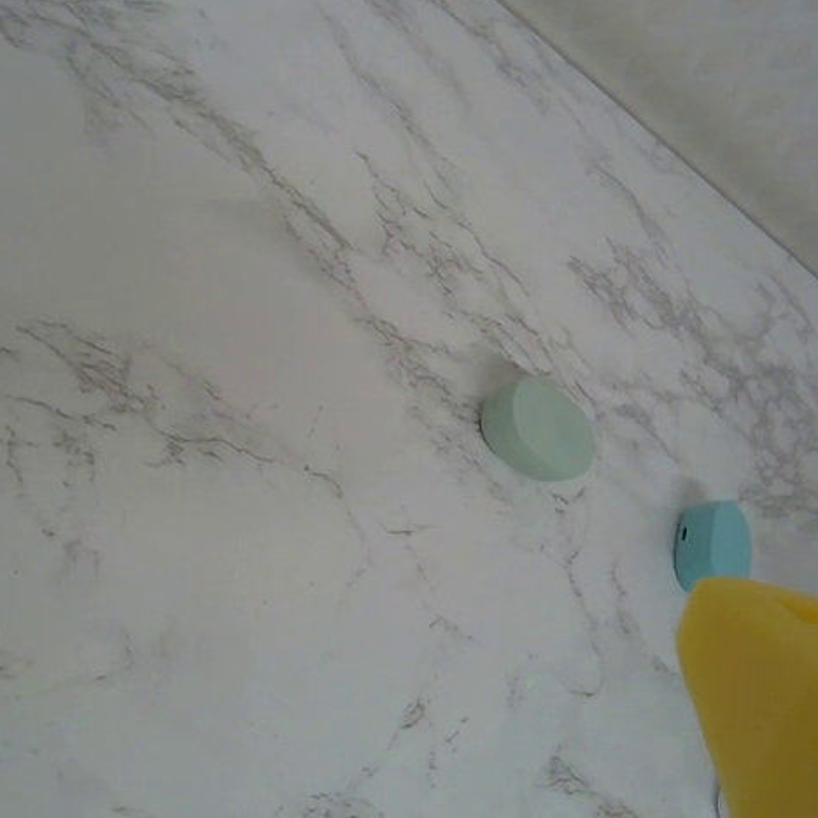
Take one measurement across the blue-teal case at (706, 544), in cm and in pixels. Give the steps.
Physical size ≈ 4.9 cm
Endpoints: (672, 554), (750, 532)
Apparent size = sqrt((750 - 672)^2 + (554 - 532)^2) = 81 px
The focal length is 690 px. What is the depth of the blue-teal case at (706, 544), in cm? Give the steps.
Distance from the camera = focal length * physical size / apparent size = 690 * 4.9 / 81 = 41.7 cm
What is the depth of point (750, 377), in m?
0.509
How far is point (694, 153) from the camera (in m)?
0.572
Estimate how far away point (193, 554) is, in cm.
23.5
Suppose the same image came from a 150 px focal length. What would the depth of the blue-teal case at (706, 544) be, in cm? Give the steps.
Distance from the camera = focal length * physical size / apparent size = 150 * 4.9 / 81 = 9.1 cm
